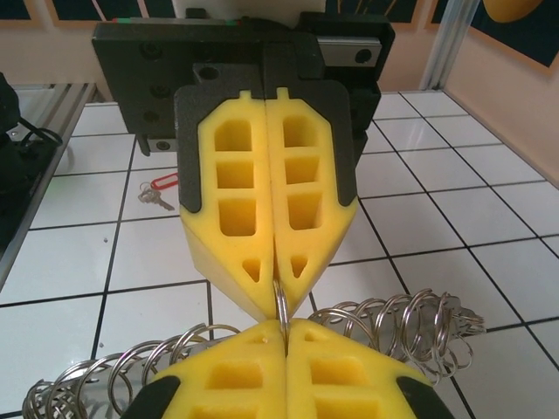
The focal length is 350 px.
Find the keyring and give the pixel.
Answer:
(397, 328)

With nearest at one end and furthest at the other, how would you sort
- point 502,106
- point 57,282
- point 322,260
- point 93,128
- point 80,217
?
point 322,260, point 57,282, point 80,217, point 93,128, point 502,106

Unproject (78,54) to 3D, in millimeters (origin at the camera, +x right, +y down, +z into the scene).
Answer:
(-368, -290, 625)

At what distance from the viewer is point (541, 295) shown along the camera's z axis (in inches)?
14.21

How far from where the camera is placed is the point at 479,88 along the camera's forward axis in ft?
2.21

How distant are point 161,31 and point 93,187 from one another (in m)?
0.40

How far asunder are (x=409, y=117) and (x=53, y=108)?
0.63 metres

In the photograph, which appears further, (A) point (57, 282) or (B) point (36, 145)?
(B) point (36, 145)

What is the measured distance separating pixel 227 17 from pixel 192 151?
0.06 metres

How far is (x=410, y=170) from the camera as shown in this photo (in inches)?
20.17

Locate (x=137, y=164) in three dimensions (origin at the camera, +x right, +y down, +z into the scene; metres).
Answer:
(-0.201, -0.069, 0.487)

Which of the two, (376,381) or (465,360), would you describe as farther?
(465,360)

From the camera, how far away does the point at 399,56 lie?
73.9 cm

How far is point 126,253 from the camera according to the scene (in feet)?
1.22

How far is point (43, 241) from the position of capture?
0.38m

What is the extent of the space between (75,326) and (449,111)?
684 mm

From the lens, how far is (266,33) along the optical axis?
0.11 meters

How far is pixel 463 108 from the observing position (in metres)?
0.67
